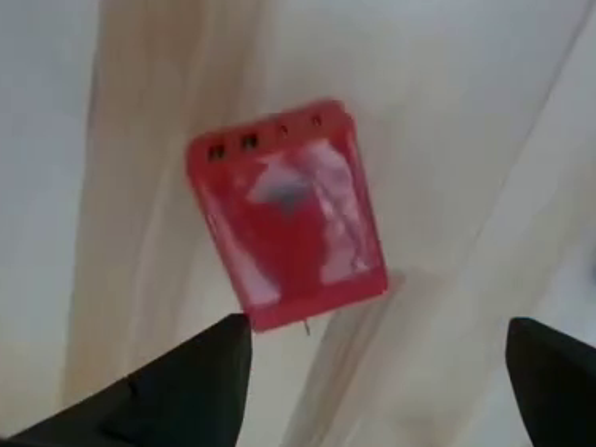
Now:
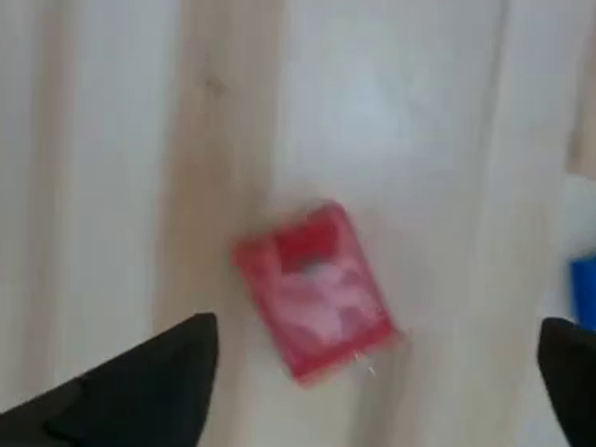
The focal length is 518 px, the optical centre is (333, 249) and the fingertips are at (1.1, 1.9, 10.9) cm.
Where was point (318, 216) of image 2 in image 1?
[312, 120]
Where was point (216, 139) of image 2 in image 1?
out of view
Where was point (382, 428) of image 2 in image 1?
[345, 363]
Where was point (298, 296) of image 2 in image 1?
[263, 227]
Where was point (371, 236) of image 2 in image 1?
[376, 149]
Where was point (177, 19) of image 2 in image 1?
out of view
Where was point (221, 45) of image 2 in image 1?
out of view
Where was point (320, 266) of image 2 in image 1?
[300, 191]
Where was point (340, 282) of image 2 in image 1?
[324, 217]
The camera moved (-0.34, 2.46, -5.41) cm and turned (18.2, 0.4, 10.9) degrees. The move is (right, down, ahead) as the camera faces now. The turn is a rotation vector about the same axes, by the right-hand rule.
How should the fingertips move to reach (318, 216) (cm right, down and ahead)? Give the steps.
Match in image 1: (312, 120)
Lens distortion: small
Without the rotation = (312, 120) rotated by (-18.2, -0.4, -10.9) degrees = (301, 293)
Shift in y = 293 - 216 = 77 px
Pixels from centre = 293 - 249 = 44 px
Depth = (focal length × move down - pixels from centre × move ahead) / shift = (518 × 2.46 - 44 × (-5.41)) / 77 = (1274.28 - (-238.04)) / 77 = 1512.32 / 77 = 19.6 cm
Right of the camera = (x - centre x) × depth / focal length = (318 - 333) × 19.6 / 518 = -0.6 cm
Down from the camera = (y - centre y) × depth / focal length = (216 - 249) × 19.6 / 518 = -1.2 cm
Offset = (right, down, depth) - fingertips = (-0.6, -1.2, 19.6) - (1.1, 1.9, 10.9) = (-1.7, -3.1, 8.7) cm
Between the fingers? no
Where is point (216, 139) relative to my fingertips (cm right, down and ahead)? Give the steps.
Match in image 1: out of view, so can't triangulate
Estimated depth ≈ 19.7 cm
Right of the camera = (x - centre x) × depth / focal length = (216 - 333) × 19.7 / 518 = -4.4 cm
Down from the camera = (y - centre y) × depth / focal length = (139 - 249) × 19.7 / 518 = -4.2 cm
Offset = (right, down, depth) - fingertips = (-4.4, -4.2, 19.7) - (1.1, 1.9, 10.9) = (-5.5, -6.1, 8.8) cm
Between the fingers? no
